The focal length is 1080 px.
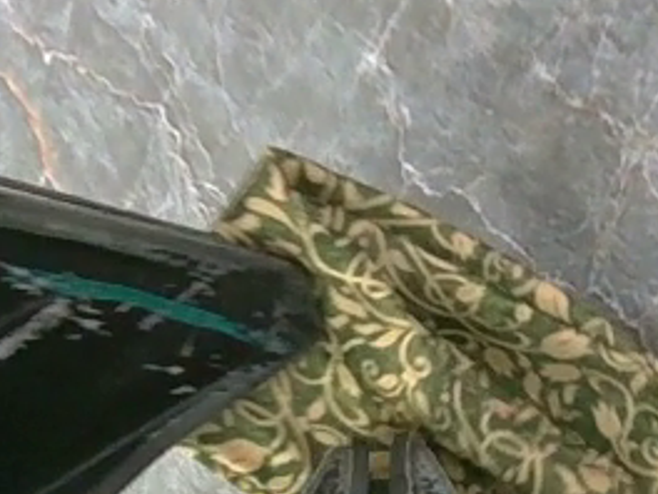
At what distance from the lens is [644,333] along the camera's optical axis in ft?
0.56

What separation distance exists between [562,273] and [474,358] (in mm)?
26

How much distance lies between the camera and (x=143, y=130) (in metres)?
0.26

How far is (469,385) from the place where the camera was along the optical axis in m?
0.16

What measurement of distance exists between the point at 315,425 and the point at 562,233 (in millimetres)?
56

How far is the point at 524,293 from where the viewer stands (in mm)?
164

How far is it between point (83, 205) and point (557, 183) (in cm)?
8.6

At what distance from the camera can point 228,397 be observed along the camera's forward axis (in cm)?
14.4

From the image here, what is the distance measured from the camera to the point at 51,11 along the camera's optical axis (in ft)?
0.95

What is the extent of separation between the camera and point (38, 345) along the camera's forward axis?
128 millimetres

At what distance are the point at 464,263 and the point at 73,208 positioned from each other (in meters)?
0.06

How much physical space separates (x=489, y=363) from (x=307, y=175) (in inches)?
1.62

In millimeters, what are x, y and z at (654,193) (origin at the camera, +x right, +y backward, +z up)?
(53, -174, 9)

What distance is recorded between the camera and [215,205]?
0.790 feet

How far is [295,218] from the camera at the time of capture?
0.505ft

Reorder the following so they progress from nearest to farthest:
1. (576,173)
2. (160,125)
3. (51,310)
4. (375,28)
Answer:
(51,310) < (576,173) < (375,28) < (160,125)

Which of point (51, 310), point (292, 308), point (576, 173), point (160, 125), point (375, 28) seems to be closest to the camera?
point (51, 310)

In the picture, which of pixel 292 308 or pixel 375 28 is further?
pixel 375 28

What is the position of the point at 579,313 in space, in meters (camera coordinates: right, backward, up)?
(0.038, -0.160, -0.010)

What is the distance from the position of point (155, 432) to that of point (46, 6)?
0.18m

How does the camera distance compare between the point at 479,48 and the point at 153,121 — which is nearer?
the point at 479,48

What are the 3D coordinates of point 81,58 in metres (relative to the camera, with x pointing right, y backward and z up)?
(-0.061, -0.279, 0.046)

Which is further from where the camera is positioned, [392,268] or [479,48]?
[479,48]
